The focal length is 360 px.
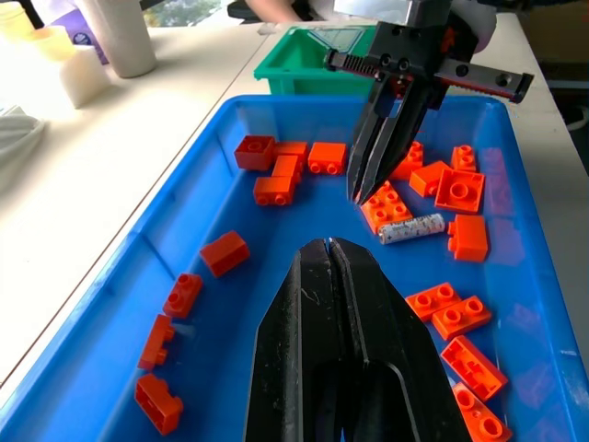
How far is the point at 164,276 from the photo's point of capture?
9.26 inches

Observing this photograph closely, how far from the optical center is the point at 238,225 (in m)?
0.28

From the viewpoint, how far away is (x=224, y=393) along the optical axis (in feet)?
0.66

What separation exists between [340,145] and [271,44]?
0.34m

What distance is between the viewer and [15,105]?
1.443 feet

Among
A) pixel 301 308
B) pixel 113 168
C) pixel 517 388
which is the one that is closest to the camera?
pixel 301 308

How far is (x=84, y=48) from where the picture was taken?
49.1cm

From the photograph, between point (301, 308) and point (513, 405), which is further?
point (513, 405)

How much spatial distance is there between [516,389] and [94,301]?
20.9 centimetres

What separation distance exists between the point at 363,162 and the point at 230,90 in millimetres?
324

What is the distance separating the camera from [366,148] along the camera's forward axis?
0.680 feet

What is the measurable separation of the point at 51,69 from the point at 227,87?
0.22 m

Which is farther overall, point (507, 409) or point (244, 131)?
point (244, 131)

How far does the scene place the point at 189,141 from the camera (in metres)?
0.39

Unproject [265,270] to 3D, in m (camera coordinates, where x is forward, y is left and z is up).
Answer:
(0.253, 0.019, -0.031)

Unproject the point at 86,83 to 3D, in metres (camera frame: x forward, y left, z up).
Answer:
(0.492, 0.281, 0.194)

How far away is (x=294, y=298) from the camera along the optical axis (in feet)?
0.23
